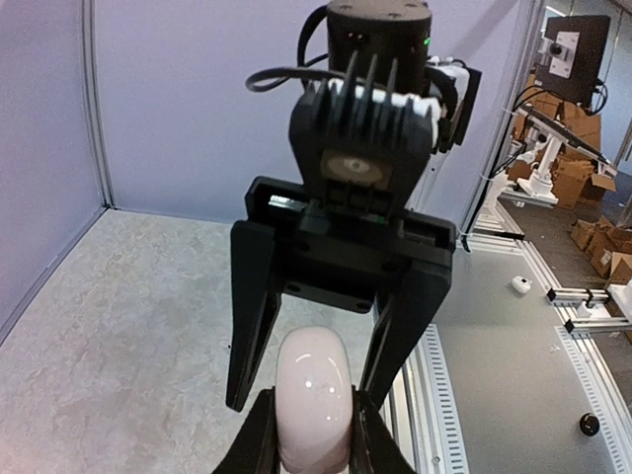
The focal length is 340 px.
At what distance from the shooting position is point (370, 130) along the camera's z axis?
0.266 ft

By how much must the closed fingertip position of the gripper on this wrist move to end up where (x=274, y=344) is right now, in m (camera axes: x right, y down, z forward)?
(-0.067, 0.139, 0.462)

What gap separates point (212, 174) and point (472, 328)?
2.319 feet

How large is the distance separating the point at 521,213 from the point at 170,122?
128.63 inches

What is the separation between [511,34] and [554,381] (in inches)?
29.77

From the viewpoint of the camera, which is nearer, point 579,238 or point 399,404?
point 399,404

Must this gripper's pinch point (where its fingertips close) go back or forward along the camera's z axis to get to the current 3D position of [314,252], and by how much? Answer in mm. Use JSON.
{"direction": "forward", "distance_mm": 60}

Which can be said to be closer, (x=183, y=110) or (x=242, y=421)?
(x=242, y=421)

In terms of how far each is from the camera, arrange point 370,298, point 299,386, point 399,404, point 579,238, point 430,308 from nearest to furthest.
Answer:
point 299,386 → point 430,308 → point 370,298 → point 399,404 → point 579,238

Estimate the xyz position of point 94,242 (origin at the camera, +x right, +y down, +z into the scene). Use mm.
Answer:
(-529, 24, 696)

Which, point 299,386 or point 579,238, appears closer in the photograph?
point 299,386

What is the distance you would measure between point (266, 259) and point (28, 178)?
2.333 ft

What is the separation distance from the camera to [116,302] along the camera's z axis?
56.8cm

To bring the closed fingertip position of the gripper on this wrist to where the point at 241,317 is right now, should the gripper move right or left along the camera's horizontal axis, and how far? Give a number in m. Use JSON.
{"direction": "left", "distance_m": 0.029}

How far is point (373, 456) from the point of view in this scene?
0.061m

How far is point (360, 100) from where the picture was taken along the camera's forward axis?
7.9cm

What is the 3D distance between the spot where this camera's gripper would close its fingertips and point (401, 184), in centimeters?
7.3

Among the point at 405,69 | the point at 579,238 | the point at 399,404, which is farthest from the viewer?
the point at 579,238

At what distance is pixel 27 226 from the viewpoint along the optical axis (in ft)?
1.769

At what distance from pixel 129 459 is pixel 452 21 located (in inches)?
38.50

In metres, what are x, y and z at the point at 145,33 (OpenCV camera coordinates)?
(-0.385, -0.459, 0.614)

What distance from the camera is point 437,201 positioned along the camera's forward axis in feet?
2.766

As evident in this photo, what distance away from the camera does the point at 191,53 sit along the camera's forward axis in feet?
2.126

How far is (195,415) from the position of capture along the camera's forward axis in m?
0.424

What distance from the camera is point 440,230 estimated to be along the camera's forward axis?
0.148m

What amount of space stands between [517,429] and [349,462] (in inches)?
22.26

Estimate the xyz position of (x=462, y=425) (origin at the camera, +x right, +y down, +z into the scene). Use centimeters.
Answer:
(24.3, 31.3, 44.8)
